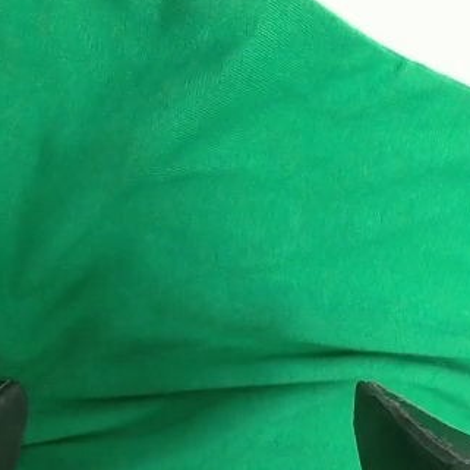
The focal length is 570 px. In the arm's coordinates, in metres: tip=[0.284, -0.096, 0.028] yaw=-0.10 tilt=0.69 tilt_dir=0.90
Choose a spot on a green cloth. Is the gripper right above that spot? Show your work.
Green cloth: at (122, 180)
Where the gripper would land: (156, 362)
Gap right in the image ≈ -0.007 m
Gap up in the image ≈ 0.053 m
Image right, in the arm's axes = (cos(yaw), sin(yaw)) = (cos(-0.10), sin(-0.10)) = (0.995, -0.100)
Image up, in the arm's axes = (-sin(yaw), cos(yaw)) = (0.100, 0.995)
Move = gap right × image right + gap up × image up = -0.007 × (0.995, -0.100) + 0.053 × (0.100, 0.995) = (-0.002, 0.053) m
Goal = tip + move = (0.284, -0.096) + (-0.002, 0.053) = (0.282, -0.043) m
Distance to move = √((-0.002)² + 0.053²) = 0.053 m
Lined up (within 0.02 m)? 0.053 ≥ 0.02, so no
